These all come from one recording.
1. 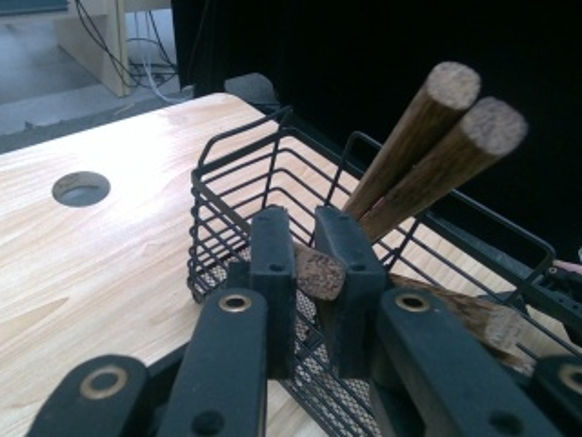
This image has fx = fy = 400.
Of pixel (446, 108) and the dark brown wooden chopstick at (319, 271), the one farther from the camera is the dark brown wooden chopstick at (319, 271).
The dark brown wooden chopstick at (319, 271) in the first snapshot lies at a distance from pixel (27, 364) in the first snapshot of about 24.2 cm.
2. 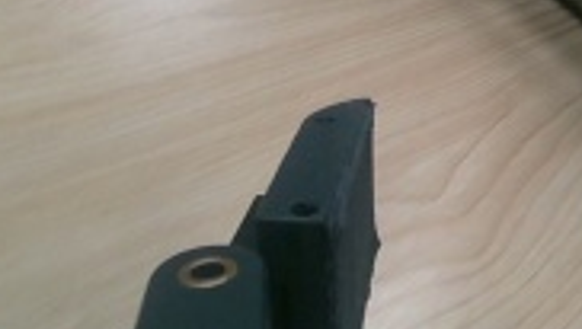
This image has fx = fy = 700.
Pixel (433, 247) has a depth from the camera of 22.2 cm.
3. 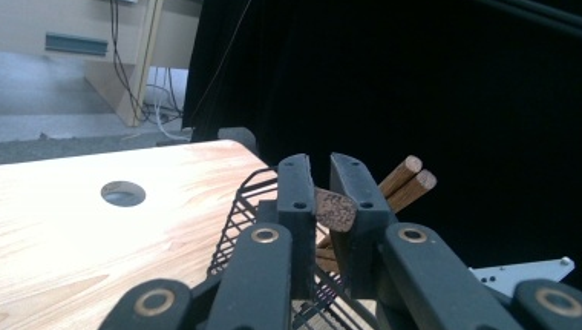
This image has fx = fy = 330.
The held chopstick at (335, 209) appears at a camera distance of 8.3 cm.
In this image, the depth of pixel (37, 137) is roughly 132.1 cm.
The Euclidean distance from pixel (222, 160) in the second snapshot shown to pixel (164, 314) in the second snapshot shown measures 16.4 cm.
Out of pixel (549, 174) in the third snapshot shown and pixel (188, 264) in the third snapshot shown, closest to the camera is pixel (188, 264) in the third snapshot shown.
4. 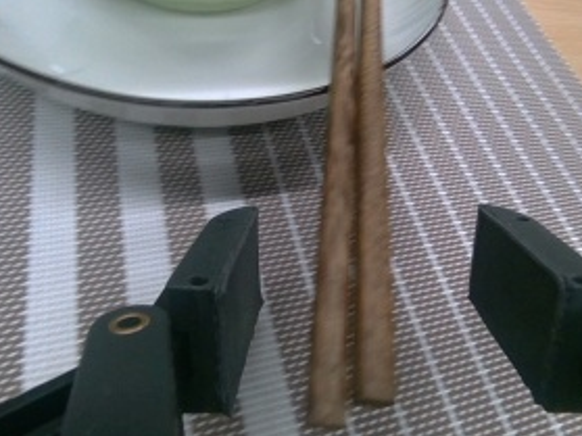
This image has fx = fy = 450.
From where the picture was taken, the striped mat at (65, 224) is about 12.5 cm away.
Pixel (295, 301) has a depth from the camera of 12.0 cm.
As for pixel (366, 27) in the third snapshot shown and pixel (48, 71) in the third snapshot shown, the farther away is pixel (48, 71) in the third snapshot shown.
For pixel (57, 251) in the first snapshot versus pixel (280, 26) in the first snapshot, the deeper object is pixel (280, 26) in the first snapshot.
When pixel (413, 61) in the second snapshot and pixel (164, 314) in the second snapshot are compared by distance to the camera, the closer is pixel (164, 314) in the second snapshot.
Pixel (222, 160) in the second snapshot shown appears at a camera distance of 22.9 cm.
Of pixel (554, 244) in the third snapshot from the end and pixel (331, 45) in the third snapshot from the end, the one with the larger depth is pixel (331, 45) in the third snapshot from the end.
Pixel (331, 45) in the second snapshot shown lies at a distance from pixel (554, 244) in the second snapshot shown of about 11.4 cm.
